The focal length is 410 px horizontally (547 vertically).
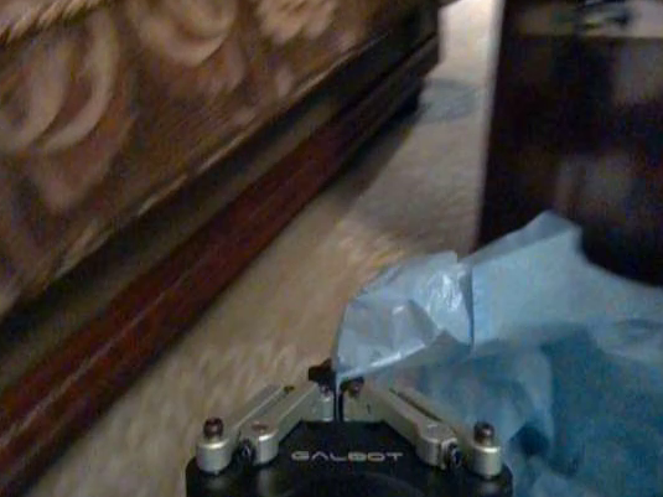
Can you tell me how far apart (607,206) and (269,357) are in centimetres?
52.4

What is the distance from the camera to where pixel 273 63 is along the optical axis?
56.1cm

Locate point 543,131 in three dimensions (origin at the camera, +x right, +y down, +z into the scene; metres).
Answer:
(0.302, -0.125, 0.587)

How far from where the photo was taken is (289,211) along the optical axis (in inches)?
30.55

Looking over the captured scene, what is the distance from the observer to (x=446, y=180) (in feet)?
3.297

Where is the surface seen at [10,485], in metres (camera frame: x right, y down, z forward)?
(-0.364, 0.201, 0.441)

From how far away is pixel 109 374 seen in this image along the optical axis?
51.8 centimetres

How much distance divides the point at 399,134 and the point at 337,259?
0.506 metres

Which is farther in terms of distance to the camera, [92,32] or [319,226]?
[319,226]

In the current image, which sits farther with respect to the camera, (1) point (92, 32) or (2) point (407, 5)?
(2) point (407, 5)

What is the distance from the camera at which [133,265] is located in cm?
53.3

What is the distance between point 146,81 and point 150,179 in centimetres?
7.7

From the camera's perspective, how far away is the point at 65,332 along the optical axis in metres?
0.471

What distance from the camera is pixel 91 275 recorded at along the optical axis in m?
0.484

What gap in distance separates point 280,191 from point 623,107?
1.720ft

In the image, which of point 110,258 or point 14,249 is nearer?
point 14,249

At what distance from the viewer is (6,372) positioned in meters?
0.425

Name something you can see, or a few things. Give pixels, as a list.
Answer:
- garbage bag [433,314]
